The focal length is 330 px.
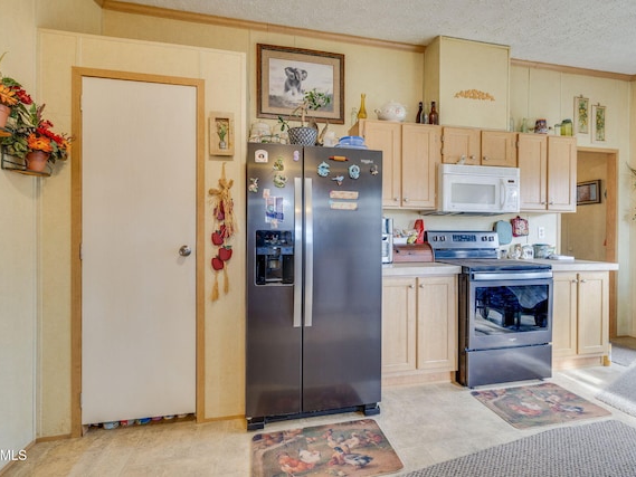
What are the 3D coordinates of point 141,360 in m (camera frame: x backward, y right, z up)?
(-2.11, -1.12, -0.78)

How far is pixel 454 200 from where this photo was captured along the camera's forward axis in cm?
297

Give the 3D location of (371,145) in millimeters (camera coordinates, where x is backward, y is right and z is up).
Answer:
(-2855, 474, 814)

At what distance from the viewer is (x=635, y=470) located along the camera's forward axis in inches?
65.2

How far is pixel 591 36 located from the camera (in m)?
2.99

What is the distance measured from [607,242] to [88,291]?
5.31 metres

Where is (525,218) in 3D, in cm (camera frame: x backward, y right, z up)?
(-355, 230, 22)

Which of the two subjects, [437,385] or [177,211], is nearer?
[177,211]

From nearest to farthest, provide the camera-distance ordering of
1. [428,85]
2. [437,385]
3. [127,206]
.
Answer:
[127,206], [437,385], [428,85]

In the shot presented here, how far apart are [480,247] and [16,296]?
3619 mm

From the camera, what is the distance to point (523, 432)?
6.63ft

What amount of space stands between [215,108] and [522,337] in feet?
9.81

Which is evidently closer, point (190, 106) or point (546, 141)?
point (190, 106)

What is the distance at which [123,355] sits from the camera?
2092 mm

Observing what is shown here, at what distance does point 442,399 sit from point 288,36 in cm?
335

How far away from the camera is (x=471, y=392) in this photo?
2.56m

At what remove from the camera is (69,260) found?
2.03 metres

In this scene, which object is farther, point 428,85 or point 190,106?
point 428,85

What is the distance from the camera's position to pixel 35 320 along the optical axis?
196 cm

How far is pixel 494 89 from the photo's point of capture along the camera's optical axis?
126 inches

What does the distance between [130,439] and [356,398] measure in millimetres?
1426

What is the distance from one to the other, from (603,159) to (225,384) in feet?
16.6

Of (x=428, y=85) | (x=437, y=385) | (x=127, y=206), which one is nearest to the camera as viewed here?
(x=127, y=206)
